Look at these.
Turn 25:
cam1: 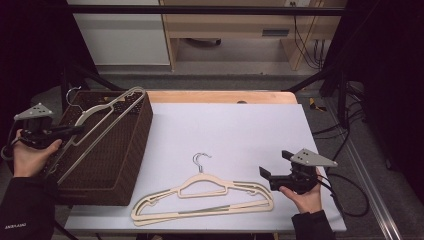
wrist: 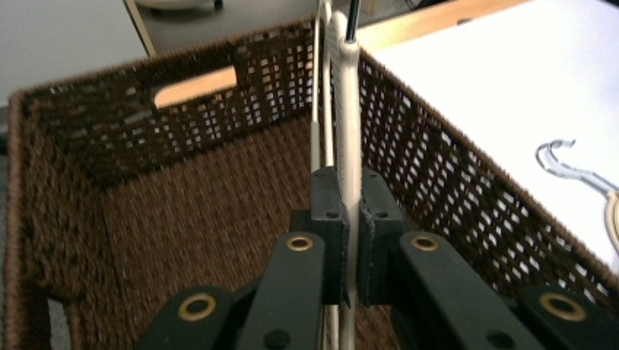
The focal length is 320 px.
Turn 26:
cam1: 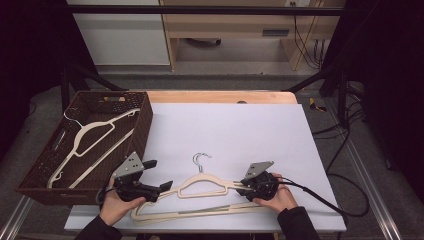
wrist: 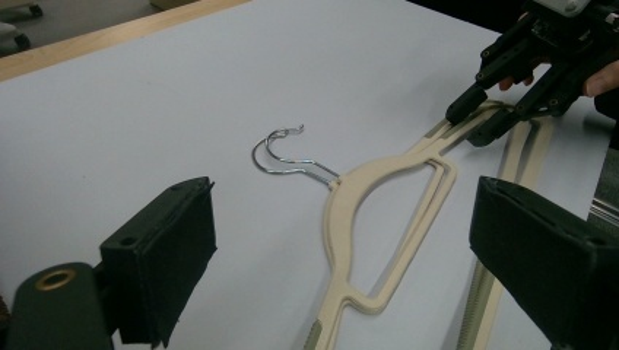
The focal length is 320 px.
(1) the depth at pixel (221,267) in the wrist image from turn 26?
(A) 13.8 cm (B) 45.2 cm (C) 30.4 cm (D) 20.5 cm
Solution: D
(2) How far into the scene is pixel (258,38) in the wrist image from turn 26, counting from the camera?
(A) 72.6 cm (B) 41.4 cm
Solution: B
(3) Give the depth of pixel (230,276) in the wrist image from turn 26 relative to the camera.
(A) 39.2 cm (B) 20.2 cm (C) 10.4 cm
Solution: B
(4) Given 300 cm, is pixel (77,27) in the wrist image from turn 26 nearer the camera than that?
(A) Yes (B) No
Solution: A
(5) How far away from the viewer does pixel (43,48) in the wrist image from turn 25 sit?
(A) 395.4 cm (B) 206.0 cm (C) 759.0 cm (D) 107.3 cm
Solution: D
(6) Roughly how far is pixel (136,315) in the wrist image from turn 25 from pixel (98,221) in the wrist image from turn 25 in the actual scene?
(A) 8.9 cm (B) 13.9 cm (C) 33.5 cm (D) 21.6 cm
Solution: A
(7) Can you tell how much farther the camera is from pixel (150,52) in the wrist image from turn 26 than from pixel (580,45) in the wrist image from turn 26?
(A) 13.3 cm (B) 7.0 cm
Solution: A
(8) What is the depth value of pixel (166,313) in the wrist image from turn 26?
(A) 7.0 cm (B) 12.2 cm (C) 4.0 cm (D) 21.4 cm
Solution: A
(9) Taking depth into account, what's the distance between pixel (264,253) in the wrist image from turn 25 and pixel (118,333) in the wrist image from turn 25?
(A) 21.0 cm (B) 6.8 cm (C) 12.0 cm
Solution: C
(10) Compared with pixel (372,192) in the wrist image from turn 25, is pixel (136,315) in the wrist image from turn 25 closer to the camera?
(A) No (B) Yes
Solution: A
